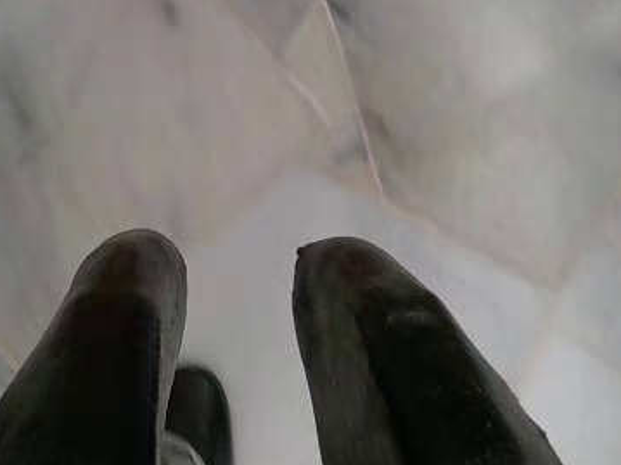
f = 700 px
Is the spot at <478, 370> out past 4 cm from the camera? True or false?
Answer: True.
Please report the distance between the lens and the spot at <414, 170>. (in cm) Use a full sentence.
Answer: The spot at <414, 170> appears at a camera distance of 66.2 cm.
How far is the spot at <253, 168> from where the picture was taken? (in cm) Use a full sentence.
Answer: The distance from the camera to the spot at <253, 168> comes out to 65.2 cm.
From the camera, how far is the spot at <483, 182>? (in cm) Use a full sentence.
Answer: The spot at <483, 182> sits 66.7 cm from the camera.
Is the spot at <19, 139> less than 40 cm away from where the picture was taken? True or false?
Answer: False.
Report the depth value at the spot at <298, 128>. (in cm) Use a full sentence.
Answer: The distance between the lens and the spot at <298, 128> is 65.8 cm.
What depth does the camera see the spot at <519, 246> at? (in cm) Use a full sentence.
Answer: The estimated depth of the spot at <519, 246> from the camera is 66.5 cm.
